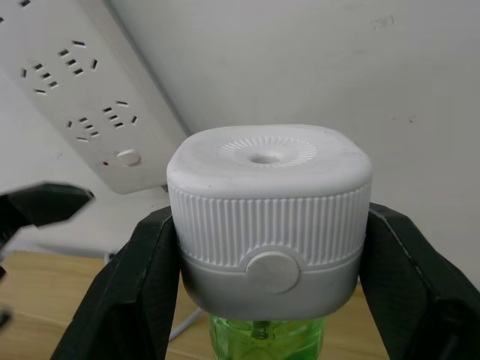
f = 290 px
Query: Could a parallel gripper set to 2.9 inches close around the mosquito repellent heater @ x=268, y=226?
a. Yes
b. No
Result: a
